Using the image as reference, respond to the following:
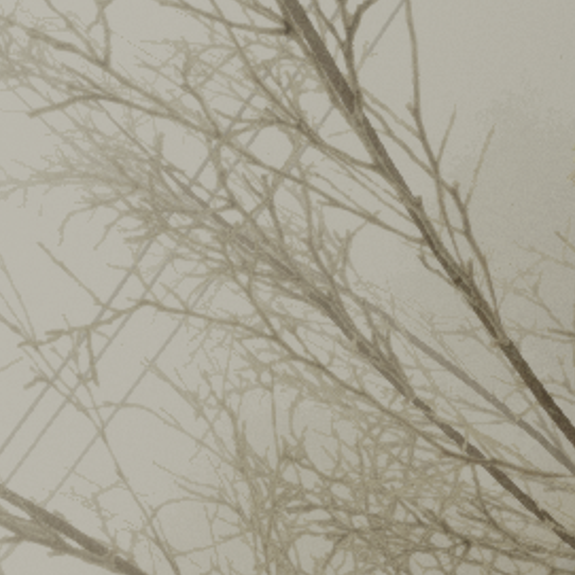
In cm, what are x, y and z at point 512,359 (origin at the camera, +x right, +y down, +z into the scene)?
(137, 45, 396)

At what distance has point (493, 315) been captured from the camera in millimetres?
3821

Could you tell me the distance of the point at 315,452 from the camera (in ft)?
109

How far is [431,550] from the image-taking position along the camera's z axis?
167 inches

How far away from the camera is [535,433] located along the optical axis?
9202 millimetres

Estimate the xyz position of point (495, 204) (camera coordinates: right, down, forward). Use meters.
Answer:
(10.11, -3.73, 32.56)

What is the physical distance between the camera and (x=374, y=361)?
17.9ft
